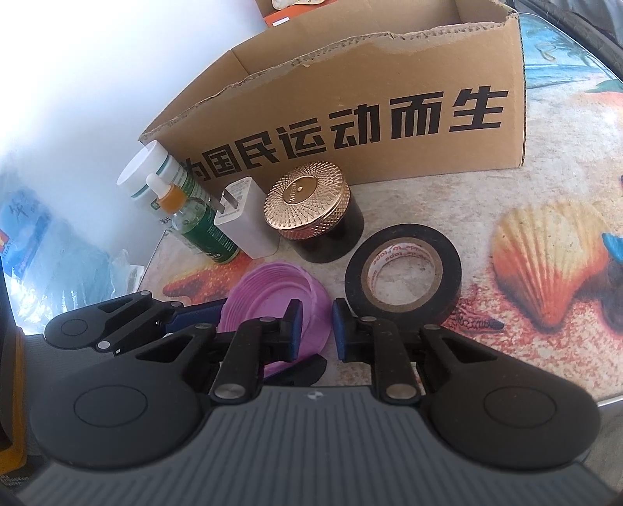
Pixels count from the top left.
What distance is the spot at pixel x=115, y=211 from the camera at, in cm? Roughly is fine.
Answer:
Roughly 73 cm.
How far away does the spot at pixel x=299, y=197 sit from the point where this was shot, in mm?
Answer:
Roughly 180 mm.
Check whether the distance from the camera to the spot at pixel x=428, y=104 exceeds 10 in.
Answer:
No.
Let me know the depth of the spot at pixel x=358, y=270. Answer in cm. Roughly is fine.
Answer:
Roughly 17 cm.
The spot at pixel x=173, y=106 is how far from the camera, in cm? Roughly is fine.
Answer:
Roughly 27 cm.
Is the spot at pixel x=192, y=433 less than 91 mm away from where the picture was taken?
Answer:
Yes.
